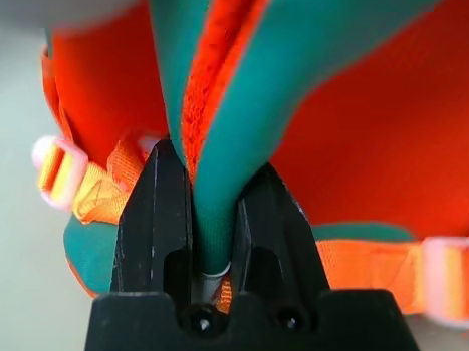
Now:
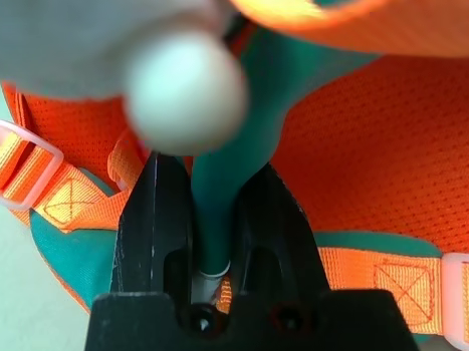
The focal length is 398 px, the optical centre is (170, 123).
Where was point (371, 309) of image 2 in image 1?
on the gripper
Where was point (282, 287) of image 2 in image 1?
on the gripper
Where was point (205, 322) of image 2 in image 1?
on the gripper
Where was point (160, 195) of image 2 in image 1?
on the gripper
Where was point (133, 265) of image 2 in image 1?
on the gripper
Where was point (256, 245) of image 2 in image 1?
on the gripper
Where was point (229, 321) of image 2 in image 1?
on the gripper
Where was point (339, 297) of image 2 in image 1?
on the gripper
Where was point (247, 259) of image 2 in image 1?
on the gripper
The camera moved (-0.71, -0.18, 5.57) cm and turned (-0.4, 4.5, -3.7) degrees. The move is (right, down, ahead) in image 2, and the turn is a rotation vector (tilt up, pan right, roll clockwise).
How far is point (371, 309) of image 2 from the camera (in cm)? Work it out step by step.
Match in image 1: it moves with the camera, so can't triangulate
Depth by eye ≈ 6.4 cm
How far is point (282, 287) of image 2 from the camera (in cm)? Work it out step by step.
Match in image 1: it moves with the camera, so can't triangulate
Depth by eye ≈ 7.1 cm
